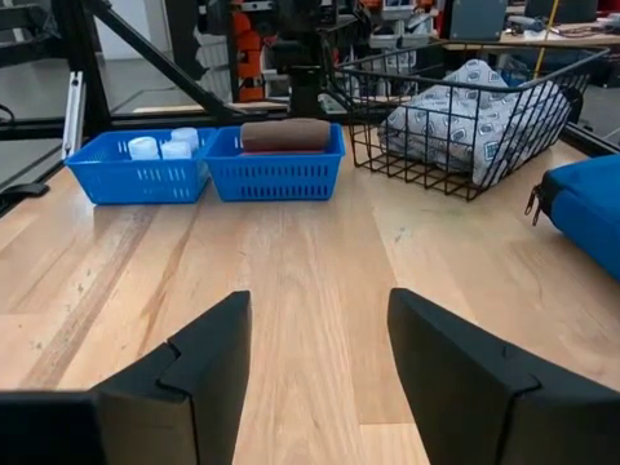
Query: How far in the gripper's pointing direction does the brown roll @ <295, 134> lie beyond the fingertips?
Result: The brown roll @ <295, 134>: 40.5 cm.
